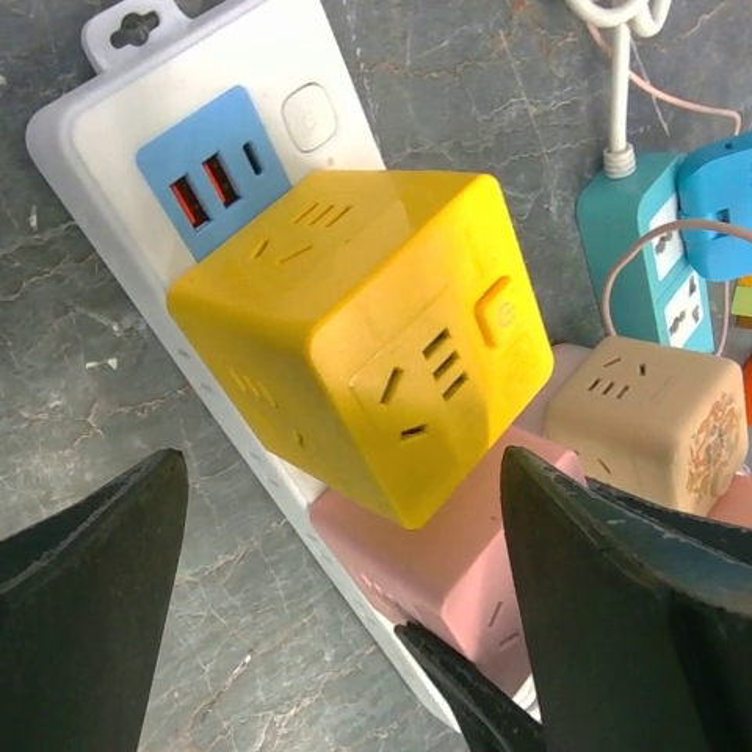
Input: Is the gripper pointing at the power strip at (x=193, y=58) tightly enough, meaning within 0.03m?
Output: No.
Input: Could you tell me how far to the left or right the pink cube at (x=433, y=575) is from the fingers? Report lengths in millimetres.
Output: Right 23mm.
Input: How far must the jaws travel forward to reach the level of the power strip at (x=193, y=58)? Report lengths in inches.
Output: ~2.8in.
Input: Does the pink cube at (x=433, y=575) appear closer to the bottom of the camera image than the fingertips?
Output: Yes.
